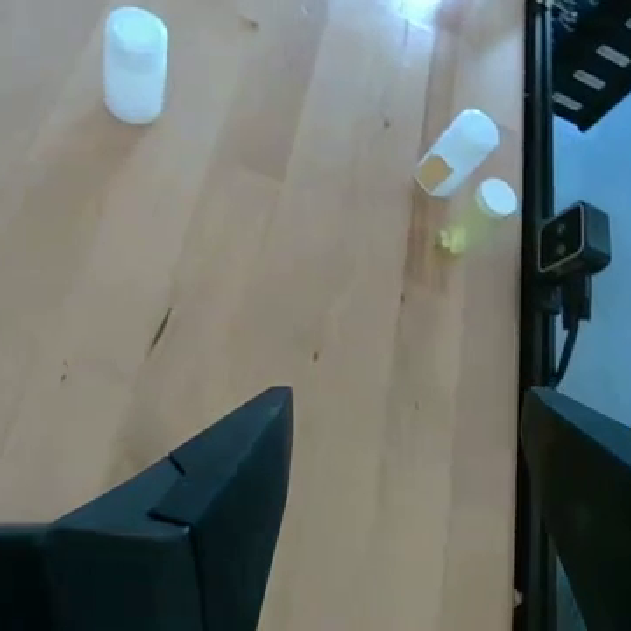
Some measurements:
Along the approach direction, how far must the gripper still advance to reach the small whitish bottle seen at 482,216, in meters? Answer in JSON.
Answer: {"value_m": 0.266}
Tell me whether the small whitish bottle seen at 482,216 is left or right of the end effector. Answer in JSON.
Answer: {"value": "right"}
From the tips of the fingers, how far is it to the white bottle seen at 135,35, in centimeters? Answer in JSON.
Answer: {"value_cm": 28.3}
